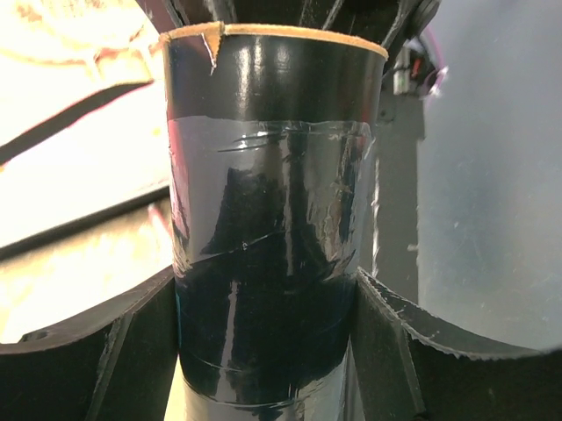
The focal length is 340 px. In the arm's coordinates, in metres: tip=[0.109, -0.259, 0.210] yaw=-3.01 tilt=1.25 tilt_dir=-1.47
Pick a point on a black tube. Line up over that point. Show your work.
Black tube: at (272, 114)
Going straight down, the gripper lands at: (267, 269)
Offset right in the image ≈ -0.005 m
Offset up in the image ≈ 0.017 m
Image right, in the arm's axes = (cos(yaw), sin(yaw)) = (cos(-3.01), sin(-3.01)) = (-0.991, -0.131)
Image up, in the arm's axes = (-sin(yaw), cos(yaw)) = (0.131, -0.991)
Move = offset right × image right + offset up × image up = -0.005 × (-0.991, -0.131) + 0.017 × (0.131, -0.991) = (0.007, -0.016) m
Goal = tip + move = (0.109, -0.259) + (0.007, -0.016) = (0.116, -0.275) m
Length of the move = √(0.007² + (-0.016)²) = 0.017 m
Lined up before the move (within 0.02 m)? 0.017 < 0.02, so yes
